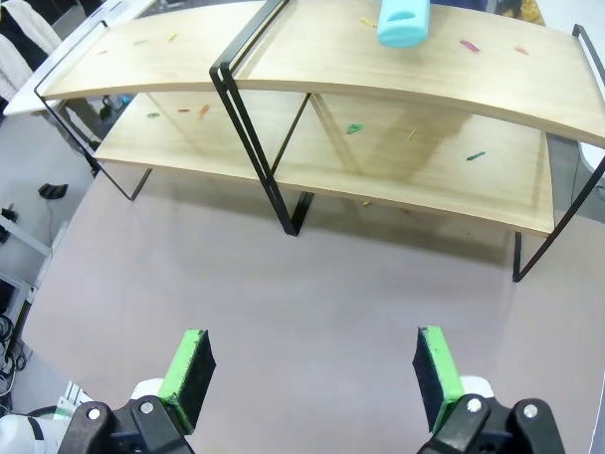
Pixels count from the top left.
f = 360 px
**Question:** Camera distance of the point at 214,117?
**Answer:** Along the camera's viewing axis, the point at 214,117 is 611 millimetres out.

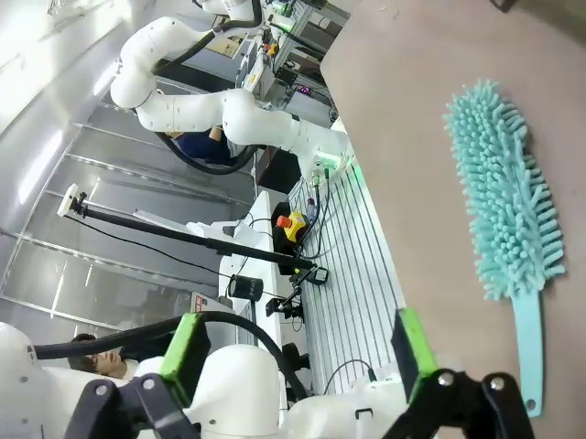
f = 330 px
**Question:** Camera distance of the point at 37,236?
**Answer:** Along the camera's viewing axis, the point at 37,236 is 2723 millimetres out.

